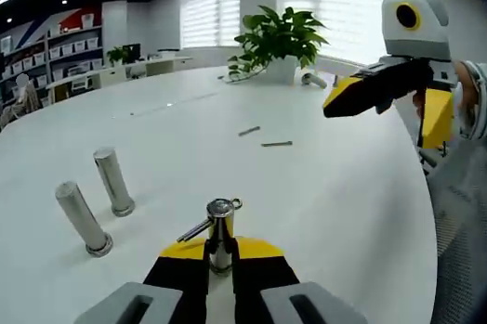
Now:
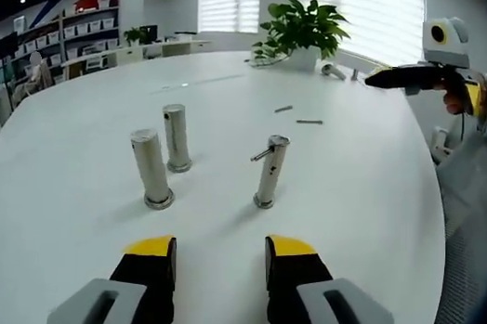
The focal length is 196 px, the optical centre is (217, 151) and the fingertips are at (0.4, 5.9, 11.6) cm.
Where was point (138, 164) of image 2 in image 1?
[70, 216]
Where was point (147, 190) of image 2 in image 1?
[84, 239]
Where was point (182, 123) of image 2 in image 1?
[115, 168]
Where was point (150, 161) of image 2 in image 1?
[79, 212]
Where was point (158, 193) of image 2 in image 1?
[95, 241]
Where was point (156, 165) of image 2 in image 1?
[85, 216]
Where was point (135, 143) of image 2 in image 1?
[58, 198]
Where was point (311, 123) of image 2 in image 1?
[279, 145]
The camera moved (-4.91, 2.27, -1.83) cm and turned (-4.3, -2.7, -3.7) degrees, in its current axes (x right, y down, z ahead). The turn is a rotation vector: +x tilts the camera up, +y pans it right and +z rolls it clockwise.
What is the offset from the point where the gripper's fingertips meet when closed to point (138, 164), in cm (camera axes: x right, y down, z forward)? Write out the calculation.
Match in image 1: (70, 216)
Lens distortion: too large to triangulate
Estimated depth: about 13.4 cm
Right of the camera: about -5.7 cm
Down from the camera: about 1.0 cm
From the fingertips = (right, down, depth) - fingertips = (-5.7, 1.0, 13.4) - (0.4, 5.9, 11.6) = (-6.1, -4.9, 1.8) cm
Is that point where the fingertips would close? no
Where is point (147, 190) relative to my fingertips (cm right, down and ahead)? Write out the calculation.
Match in image 1: (84, 239)
Lens distortion: too large to triangulate
Estimated depth: about 14.8 cm
Right of the camera: about -5.6 cm
Down from the camera: about 3.1 cm
From the fingertips = (right, down, depth) - fingertips = (-5.6, 3.1, 14.8) - (0.4, 5.9, 11.6) = (-6.0, -2.8, 3.2) cm
Is that point where the fingertips would close? no
